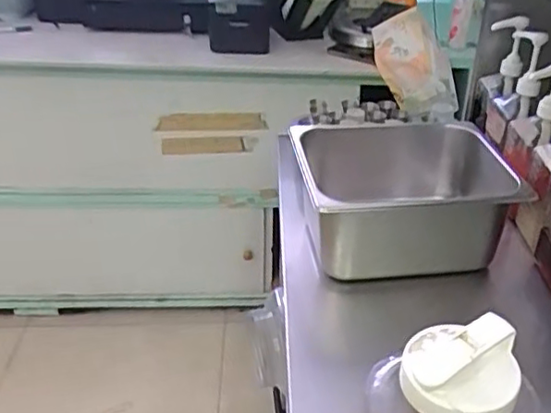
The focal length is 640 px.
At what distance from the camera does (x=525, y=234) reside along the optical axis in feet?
3.451

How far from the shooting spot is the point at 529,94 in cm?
109.8

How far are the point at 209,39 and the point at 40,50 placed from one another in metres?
0.468

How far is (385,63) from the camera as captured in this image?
1.618 meters

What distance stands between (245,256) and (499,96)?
3.310ft

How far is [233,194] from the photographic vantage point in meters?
1.892

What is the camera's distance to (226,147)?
1.777 meters

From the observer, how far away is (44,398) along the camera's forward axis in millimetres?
1824

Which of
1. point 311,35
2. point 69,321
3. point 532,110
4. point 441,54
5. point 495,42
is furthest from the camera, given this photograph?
point 69,321

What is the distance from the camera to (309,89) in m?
1.663

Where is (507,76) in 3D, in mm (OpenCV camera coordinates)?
(446, -252, 1210)

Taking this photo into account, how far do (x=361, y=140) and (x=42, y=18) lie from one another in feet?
3.834

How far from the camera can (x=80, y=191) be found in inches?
72.97

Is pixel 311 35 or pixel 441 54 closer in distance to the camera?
pixel 441 54

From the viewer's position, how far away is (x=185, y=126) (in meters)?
1.747

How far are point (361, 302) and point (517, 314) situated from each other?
241 millimetres

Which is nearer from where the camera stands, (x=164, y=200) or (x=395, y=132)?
(x=395, y=132)

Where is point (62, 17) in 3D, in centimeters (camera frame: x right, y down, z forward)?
(-57.6, -51.6, 184.9)

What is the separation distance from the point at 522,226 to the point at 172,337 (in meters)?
1.274

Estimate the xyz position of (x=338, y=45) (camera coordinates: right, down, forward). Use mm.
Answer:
(173, -436, 1755)

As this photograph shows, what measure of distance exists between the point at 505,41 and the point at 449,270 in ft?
1.675

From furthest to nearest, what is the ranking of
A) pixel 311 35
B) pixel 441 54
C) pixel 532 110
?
pixel 311 35 → pixel 441 54 → pixel 532 110

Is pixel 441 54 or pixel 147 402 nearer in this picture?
pixel 441 54
